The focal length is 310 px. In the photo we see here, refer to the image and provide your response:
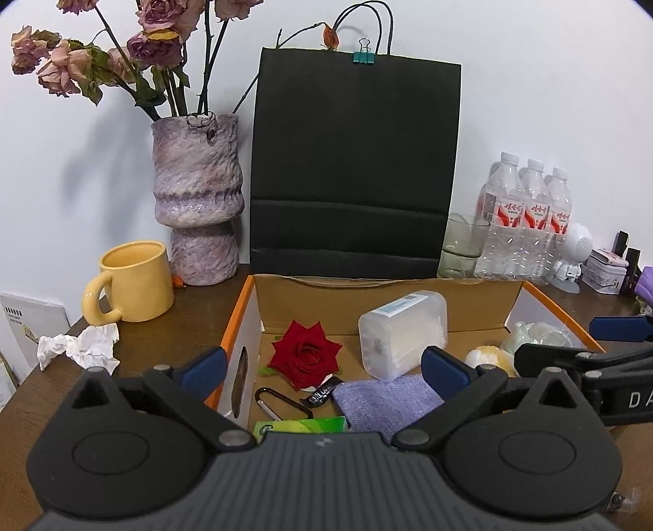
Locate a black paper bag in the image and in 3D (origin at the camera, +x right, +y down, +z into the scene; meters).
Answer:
(355,163), at (0.037, -0.133, 0.353)

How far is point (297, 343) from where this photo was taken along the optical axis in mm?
249

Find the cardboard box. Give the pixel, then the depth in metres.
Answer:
(405, 289), 0.317 metres

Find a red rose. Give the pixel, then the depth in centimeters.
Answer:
[306,353], 25.0 centimeters

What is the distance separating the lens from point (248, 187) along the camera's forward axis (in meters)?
0.454

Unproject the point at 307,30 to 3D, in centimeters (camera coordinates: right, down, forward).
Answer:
(-2.6, -36.7, 35.4)

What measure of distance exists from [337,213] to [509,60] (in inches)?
16.86

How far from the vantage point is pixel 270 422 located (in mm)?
203

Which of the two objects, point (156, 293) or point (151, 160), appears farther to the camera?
point (151, 160)

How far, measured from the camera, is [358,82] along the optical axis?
12.49 inches

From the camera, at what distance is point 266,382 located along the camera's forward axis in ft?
0.864

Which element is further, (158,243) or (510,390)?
(158,243)

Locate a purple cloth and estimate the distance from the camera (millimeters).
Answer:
(385, 397), 238 millimeters

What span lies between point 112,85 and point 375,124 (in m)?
0.340

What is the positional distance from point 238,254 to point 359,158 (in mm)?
243

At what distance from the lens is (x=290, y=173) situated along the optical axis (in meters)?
0.357

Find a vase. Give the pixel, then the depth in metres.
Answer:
(198, 195), 0.357 metres

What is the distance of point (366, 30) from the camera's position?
36.1 cm

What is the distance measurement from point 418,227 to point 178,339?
32.2 cm

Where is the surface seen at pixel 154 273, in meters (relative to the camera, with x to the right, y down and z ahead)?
(-0.205, 0.000, 0.328)

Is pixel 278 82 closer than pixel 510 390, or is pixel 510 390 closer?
pixel 510 390

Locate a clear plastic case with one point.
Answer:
[402, 333]

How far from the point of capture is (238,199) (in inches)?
15.94
